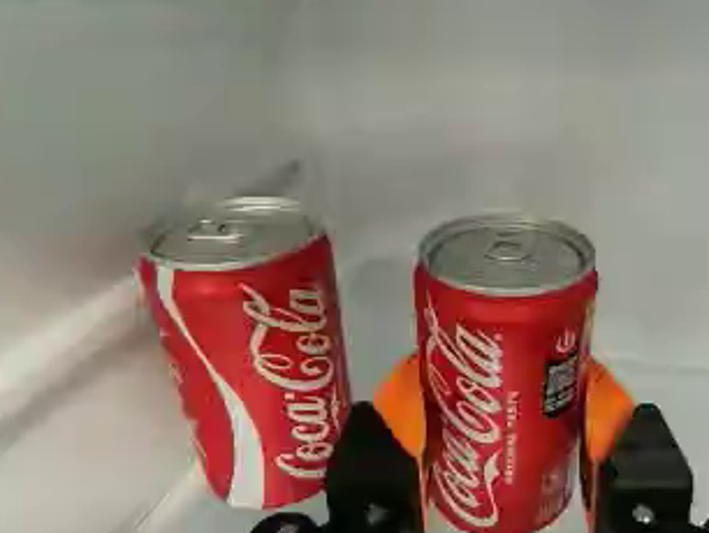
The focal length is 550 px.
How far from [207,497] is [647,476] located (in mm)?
189

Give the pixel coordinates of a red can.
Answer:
[508, 344]

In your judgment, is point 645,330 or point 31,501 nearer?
point 31,501

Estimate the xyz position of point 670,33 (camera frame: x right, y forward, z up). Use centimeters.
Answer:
(13.1, 21.2, 10.0)

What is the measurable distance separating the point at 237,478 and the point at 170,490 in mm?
38

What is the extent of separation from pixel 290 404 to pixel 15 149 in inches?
4.09

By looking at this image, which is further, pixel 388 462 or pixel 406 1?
pixel 406 1

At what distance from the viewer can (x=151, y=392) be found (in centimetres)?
22.3

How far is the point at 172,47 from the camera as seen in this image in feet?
0.72

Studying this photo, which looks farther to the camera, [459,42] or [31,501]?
[459,42]

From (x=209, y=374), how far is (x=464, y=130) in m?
0.16

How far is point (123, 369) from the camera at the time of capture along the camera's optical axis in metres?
0.21

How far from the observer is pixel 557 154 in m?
0.25

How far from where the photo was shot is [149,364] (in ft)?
0.72

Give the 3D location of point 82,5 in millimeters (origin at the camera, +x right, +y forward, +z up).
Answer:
(-75, 187, 74)

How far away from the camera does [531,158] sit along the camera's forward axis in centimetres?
25.6

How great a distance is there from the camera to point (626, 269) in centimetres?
25.7

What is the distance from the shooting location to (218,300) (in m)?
0.18
